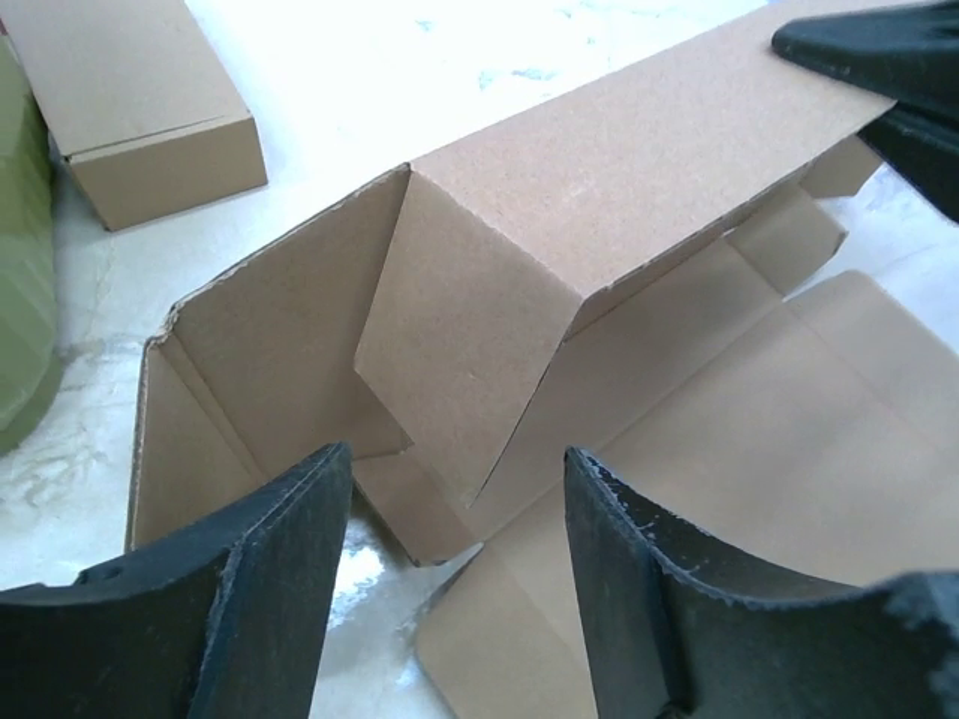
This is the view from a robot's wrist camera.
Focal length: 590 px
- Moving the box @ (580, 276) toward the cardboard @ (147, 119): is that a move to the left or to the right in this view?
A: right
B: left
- B
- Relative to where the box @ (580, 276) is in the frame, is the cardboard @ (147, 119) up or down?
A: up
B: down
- A
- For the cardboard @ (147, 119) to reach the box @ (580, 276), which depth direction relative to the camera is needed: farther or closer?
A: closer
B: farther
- A
